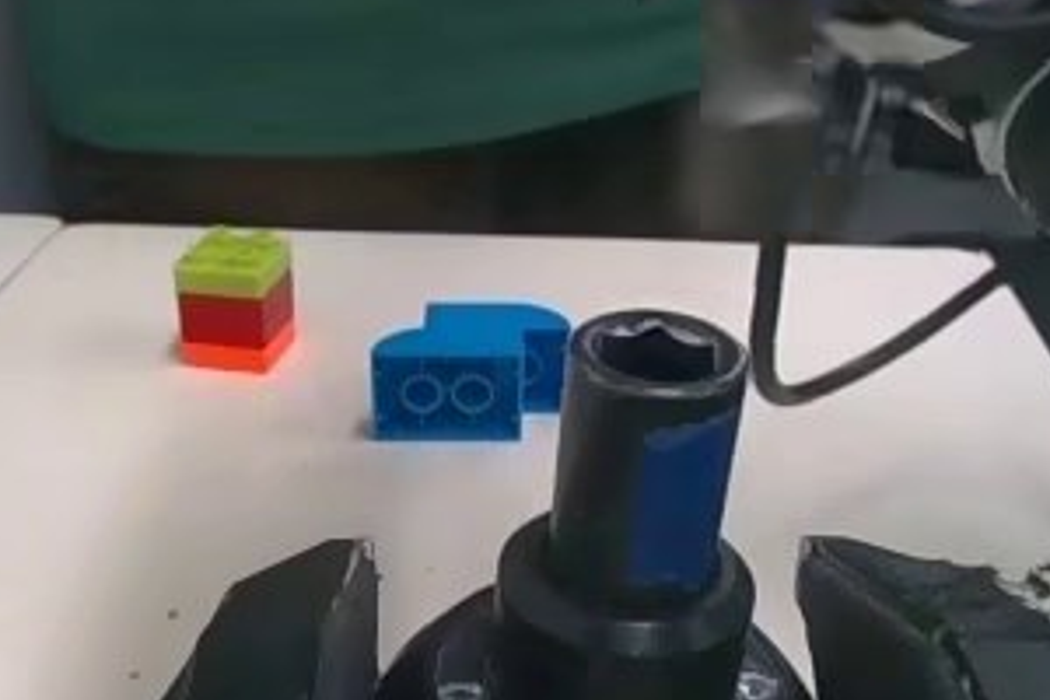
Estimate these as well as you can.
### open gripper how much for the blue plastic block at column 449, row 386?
approx. 1.8 inches

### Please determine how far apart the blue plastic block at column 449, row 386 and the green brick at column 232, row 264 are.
approx. 3.8 inches

